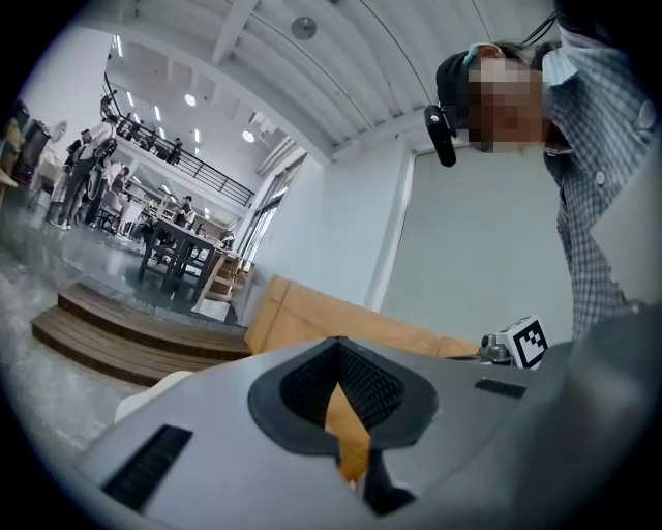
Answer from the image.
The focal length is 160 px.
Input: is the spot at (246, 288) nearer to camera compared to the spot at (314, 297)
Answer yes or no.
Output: No
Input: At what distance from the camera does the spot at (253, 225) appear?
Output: 516.8 centimeters
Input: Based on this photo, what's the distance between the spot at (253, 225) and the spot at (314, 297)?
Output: 509.7 centimeters
